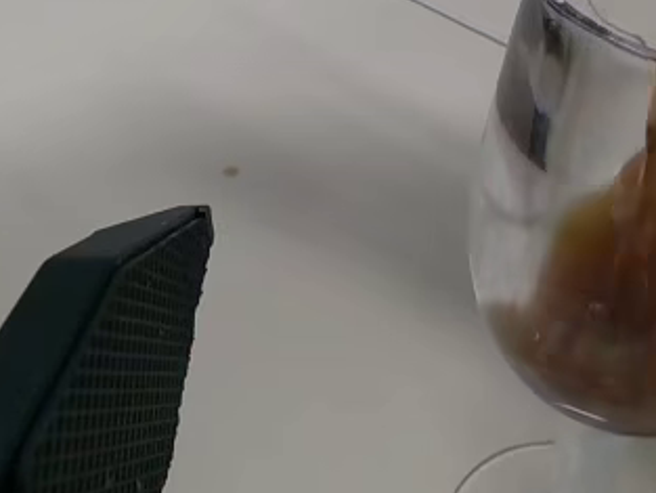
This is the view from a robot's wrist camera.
Looking at the point at (89, 393) and the point at (260, 158), what sits nearer the lens is the point at (89, 393).
The depth of the point at (550, 313) is 15.2 centimetres.
In camera coordinates, the point at (158, 481) has a depth of 8.9 centimetres.
From the viewpoint of this photo, the point at (160, 473) is 9.0 centimetres away.
The point at (74, 324) lies at roughly 7.1 centimetres from the camera.
The distance from the camera to the point at (72, 405) is 6.7 centimetres.
The distance of the point at (158, 481) from the point at (89, 393) is about 2.3 centimetres.
